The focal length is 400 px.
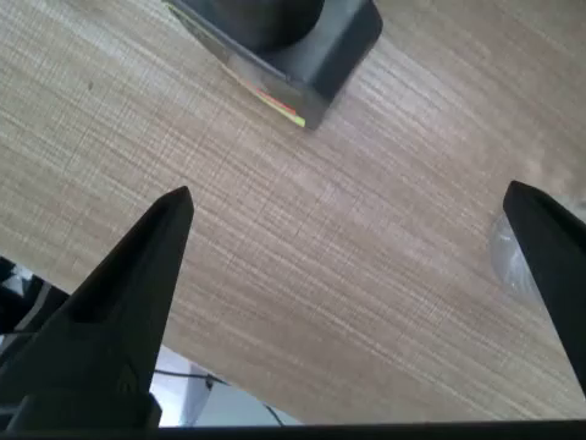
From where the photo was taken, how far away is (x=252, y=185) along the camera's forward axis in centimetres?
20.4

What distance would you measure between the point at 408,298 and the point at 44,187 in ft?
0.636

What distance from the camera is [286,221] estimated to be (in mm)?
207

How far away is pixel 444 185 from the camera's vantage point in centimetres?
20.8

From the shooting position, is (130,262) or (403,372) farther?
(403,372)

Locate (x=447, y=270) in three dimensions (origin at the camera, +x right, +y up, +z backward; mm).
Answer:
(84, -28, -214)

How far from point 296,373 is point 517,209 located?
15.1cm

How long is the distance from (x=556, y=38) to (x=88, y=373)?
0.251 meters

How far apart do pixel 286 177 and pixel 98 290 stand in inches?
5.24

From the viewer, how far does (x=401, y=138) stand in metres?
0.205

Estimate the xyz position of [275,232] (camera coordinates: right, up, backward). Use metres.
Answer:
(-0.009, -0.007, -0.207)

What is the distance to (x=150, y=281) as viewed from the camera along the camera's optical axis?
91 mm

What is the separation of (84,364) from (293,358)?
16.0 cm

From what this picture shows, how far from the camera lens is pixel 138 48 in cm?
19.7

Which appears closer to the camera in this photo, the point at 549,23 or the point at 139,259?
the point at 139,259

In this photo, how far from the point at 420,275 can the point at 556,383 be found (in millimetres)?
109

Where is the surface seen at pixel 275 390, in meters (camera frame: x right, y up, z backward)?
(-0.009, -0.093, -0.217)

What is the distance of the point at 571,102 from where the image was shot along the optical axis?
0.206 meters

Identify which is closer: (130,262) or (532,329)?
(130,262)

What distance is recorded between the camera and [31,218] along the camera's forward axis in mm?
202

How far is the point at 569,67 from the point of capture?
20.4 cm
